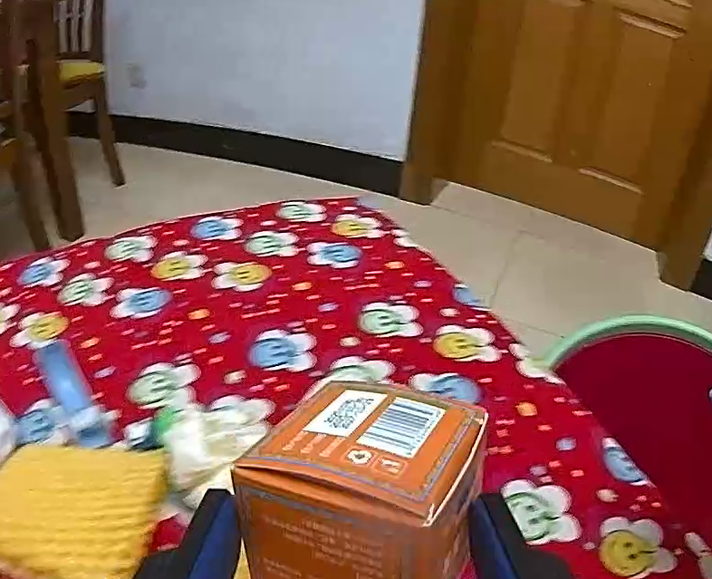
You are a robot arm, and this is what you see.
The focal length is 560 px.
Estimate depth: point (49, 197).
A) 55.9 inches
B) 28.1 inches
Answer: A)
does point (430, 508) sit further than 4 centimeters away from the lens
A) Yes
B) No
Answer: A)
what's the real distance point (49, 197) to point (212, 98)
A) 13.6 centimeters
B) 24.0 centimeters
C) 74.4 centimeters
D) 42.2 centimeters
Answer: C)
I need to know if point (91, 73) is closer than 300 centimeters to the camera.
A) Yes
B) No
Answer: A)
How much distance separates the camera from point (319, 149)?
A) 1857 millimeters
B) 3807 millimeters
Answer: A)
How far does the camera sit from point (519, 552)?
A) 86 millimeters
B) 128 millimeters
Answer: A)
